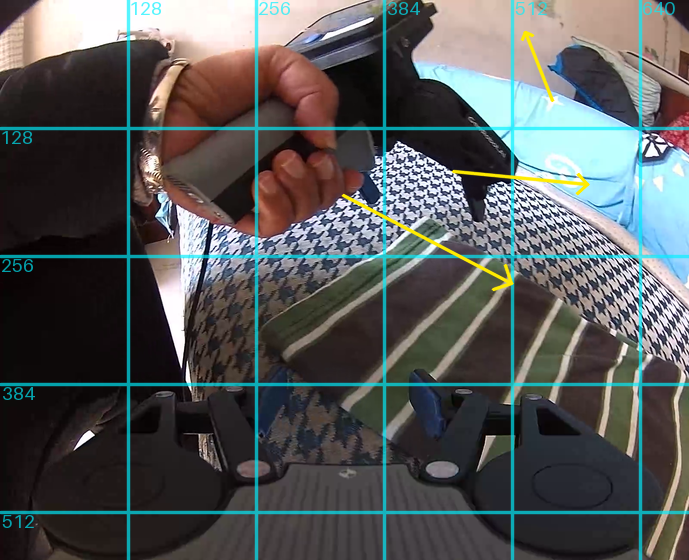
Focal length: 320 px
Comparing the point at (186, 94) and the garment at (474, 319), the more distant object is the garment at (474, 319).
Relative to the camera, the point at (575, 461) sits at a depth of 4.8 centimetres.
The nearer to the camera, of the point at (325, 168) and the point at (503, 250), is the point at (325, 168).
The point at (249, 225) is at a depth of 15.2 centimetres.
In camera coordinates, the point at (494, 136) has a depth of 16.6 centimetres.
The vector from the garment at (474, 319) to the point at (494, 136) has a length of 13.3 centimetres.
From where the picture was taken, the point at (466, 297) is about 24.8 centimetres away.
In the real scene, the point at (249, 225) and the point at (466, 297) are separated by 17.7 centimetres, point to point.
